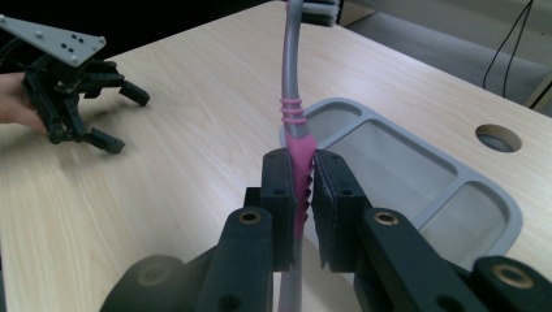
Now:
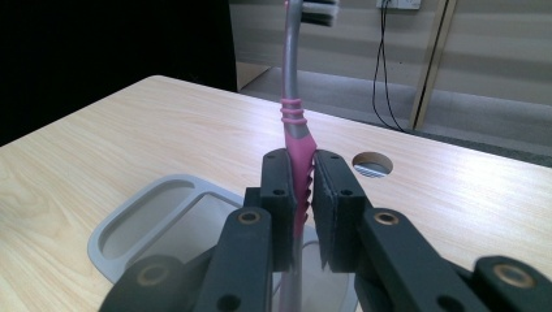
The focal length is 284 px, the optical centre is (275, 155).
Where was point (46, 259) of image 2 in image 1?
[194, 141]
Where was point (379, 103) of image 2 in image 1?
[492, 79]
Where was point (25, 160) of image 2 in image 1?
[170, 58]
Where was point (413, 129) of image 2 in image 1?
hidden
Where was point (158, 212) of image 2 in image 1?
[320, 125]
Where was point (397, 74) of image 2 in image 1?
[531, 48]
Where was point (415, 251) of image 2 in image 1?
on the gripper
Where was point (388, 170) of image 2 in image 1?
[513, 148]
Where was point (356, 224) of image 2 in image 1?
on the gripper
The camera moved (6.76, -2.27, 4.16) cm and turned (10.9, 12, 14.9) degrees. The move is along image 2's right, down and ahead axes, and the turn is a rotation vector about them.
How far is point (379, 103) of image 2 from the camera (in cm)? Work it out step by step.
Same point in image 1: (492, 79)
Lens distortion: small
Corrected for the turn = (492, 79) rotated by (-10.9, -12, -14.9) degrees = (388, 102)
Shift in x = 388 - 379 = 9 px, too small to triangulate
Depth: about 147.2 cm
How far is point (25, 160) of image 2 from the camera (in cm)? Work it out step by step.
Same point in image 1: (170, 58)
Lens distortion: small
Corrected for the turn = (170, 58) rotated by (-10.9, -12, -14.9) degrees = (85, 147)
Shift in x = 85 - 25 = 60 px
Pixels from centre = 85 - 275 = -190 px
Depth = (focal length * move right - pixels from centre * move ahead) / shift = (284 * 6.76 - (-190) * 4.16) / 60 = (1919.84 - (-790.4)) / 60 = 2710.24 / 60 = 45.2 cm
